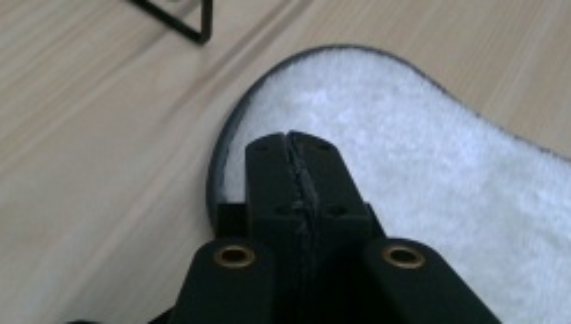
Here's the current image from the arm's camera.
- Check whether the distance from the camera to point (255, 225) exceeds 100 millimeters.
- no
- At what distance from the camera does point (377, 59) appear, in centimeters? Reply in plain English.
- In this image, the depth of point (377, 59) is roughly 20 centimeters.
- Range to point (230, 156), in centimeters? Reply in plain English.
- The depth of point (230, 156) is 17 centimeters.
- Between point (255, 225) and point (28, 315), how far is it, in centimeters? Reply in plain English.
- Taking depth into account, point (28, 315) and point (255, 225) are 10 centimeters apart.
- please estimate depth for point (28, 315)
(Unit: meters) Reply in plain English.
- Point (28, 315) is at a depth of 0.14 meters.
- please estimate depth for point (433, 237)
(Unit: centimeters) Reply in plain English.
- Looking through the camera, point (433, 237) is about 17 centimeters away.
